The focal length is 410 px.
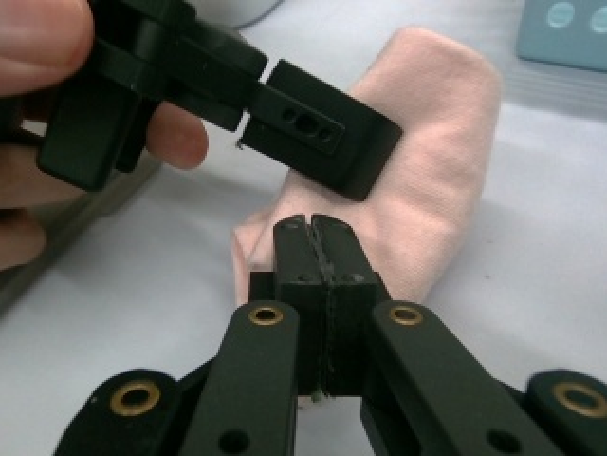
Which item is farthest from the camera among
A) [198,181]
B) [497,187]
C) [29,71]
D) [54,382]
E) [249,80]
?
[198,181]

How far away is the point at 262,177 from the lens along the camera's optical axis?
16.8 cm

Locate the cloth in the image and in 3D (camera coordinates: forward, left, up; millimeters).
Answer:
[433, 154], at (112, -34, 19)

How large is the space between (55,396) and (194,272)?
0.057m

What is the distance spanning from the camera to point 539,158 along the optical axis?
15.4cm

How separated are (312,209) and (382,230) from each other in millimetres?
21

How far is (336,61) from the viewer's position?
0.702 ft

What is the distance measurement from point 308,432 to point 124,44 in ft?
0.334

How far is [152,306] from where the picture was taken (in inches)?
5.40

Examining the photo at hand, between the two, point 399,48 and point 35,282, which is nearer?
point 399,48

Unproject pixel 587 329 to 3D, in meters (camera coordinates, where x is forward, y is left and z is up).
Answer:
(0.114, -0.075, -0.027)

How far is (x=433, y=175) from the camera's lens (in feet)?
0.370

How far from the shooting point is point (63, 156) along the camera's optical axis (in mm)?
99

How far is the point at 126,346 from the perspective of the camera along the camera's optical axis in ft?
0.423

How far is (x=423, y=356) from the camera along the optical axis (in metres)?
0.062

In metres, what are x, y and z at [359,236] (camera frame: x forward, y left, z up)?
(0.113, -0.015, -0.002)

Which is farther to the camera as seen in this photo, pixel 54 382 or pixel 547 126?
pixel 547 126

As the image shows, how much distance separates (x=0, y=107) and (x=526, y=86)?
0.192 meters
